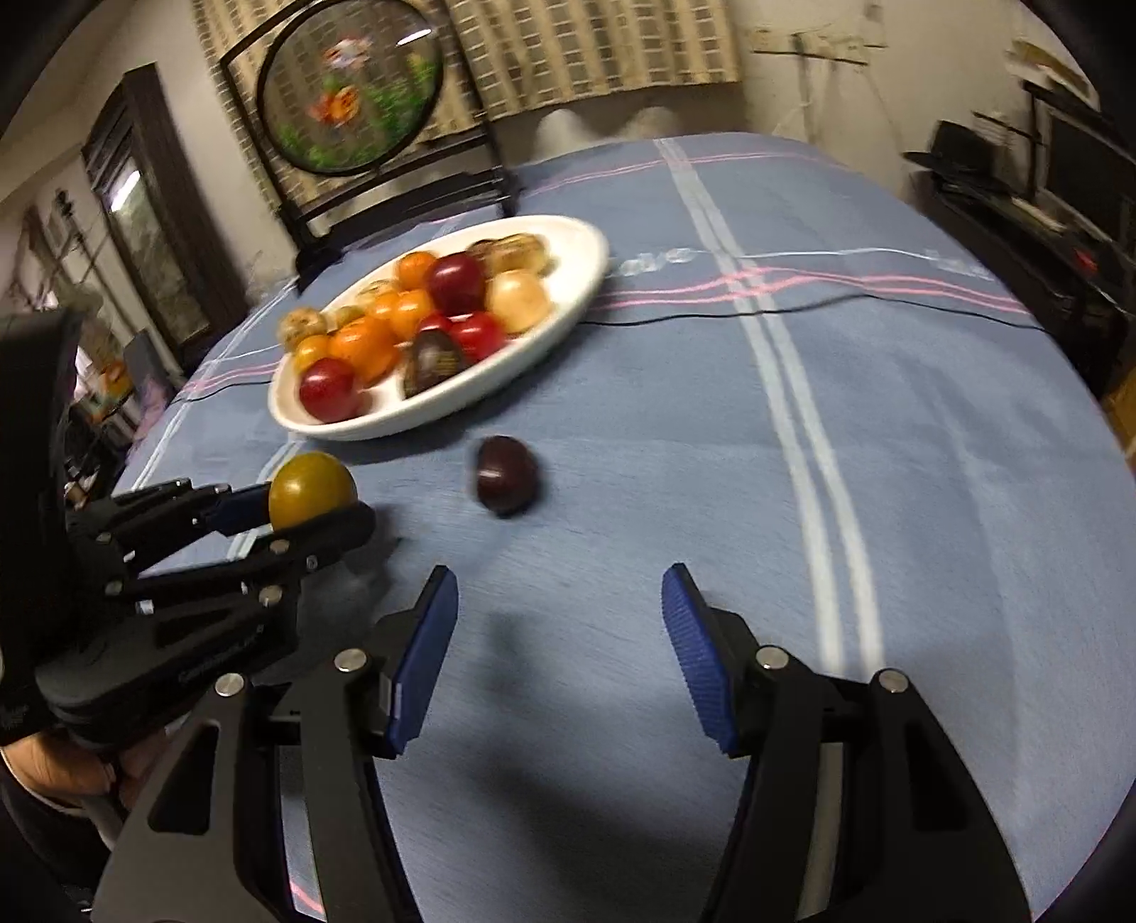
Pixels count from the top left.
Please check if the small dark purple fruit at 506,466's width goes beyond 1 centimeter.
Yes.
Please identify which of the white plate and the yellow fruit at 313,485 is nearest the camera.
yellow fruit
